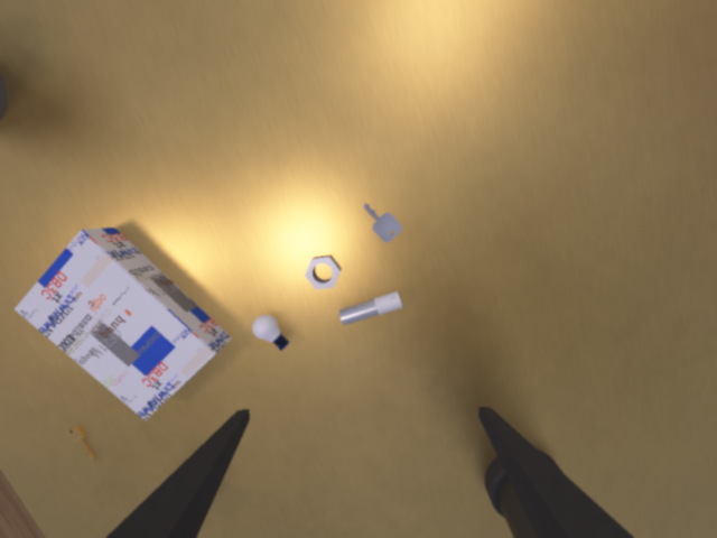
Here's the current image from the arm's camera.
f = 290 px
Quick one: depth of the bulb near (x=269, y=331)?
29.7 centimeters
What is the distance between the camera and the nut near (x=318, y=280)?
29.7 centimeters
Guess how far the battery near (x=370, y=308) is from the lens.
29.4 centimeters
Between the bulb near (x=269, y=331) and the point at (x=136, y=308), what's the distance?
13.1 centimeters
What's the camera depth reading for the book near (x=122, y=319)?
28.6 centimeters
